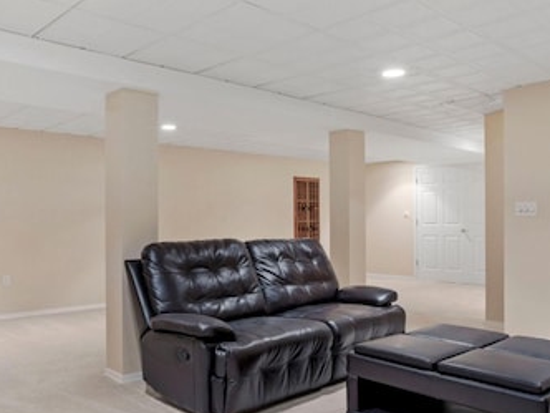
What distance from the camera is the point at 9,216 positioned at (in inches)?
238

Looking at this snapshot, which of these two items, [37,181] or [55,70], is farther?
[37,181]

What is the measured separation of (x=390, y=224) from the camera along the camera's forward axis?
1029 cm

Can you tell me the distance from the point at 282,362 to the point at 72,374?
1.79 metres

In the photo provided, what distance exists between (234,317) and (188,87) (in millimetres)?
1898

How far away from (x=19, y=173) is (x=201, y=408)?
4602 millimetres

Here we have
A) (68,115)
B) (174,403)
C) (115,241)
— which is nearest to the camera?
(174,403)

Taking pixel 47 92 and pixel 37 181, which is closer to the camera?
pixel 47 92

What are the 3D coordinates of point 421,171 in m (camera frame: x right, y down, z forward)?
(2.72, -0.63, 9.94)

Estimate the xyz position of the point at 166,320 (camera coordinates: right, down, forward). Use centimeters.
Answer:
(-68, 71, 309)

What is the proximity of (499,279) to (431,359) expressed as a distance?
3.77m

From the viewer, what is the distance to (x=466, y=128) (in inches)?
274

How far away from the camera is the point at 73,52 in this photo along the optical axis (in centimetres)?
343

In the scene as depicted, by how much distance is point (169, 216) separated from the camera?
25.2 feet

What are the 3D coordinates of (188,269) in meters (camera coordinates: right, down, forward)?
(-0.63, 0.45, 3.57)

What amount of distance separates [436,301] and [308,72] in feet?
14.6

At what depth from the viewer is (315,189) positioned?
402 inches

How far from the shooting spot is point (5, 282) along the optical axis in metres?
5.96

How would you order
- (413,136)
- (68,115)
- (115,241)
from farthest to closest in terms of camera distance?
1. (413,136)
2. (68,115)
3. (115,241)

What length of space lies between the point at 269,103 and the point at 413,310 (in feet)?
11.2

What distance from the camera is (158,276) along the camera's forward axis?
135 inches

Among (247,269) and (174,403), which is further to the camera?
(247,269)

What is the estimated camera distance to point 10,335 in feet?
16.5
